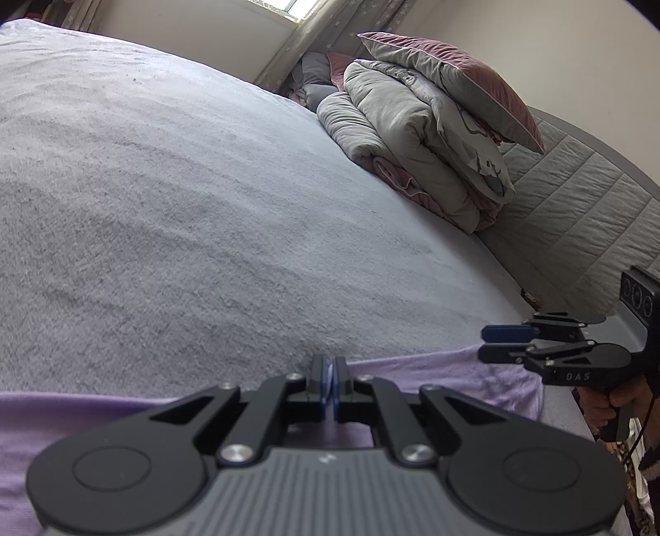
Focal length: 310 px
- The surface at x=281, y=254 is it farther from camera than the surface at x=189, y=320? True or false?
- True
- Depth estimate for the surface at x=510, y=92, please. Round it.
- Roughly 22 inches
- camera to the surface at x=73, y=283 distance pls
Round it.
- Roughly 4 inches
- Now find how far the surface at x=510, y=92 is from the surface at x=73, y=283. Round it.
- Roughly 35 inches
